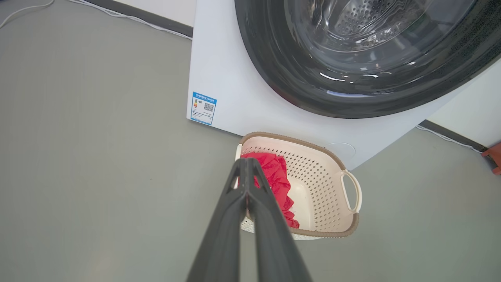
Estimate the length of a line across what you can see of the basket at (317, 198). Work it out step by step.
Real size: about 28.6 cm
Edge pixels: (269, 133), (345, 236)
Size in the image = sqrt((345 - 269)^2 + (236 - 133)^2) = 128 px
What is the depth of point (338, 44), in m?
0.396
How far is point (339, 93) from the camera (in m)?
0.430
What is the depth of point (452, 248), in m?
0.631
